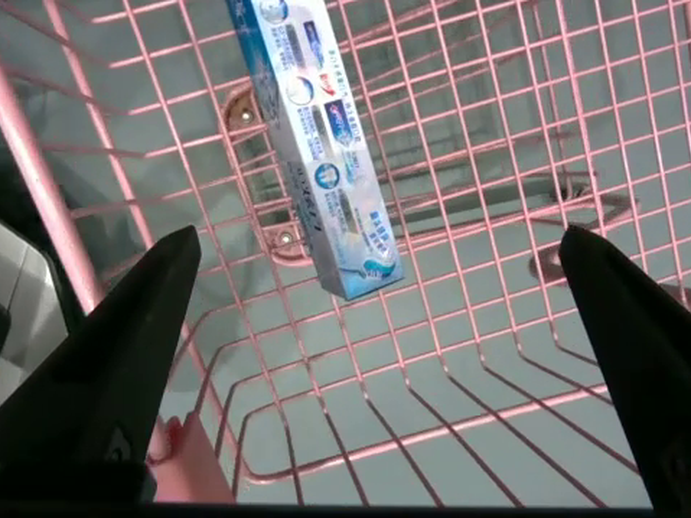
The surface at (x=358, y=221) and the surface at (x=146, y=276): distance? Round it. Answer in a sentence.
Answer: In the real scene, the surface at (x=358, y=221) and the surface at (x=146, y=276) are separated by 13 centimetres, point to point.
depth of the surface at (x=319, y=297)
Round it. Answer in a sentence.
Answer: From the viewpoint of this photo, the surface at (x=319, y=297) is 88 centimetres away.
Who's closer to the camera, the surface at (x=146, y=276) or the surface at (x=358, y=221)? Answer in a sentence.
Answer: When the surface at (x=146, y=276) and the surface at (x=358, y=221) are compared by distance to the camera, the closer is the surface at (x=146, y=276).
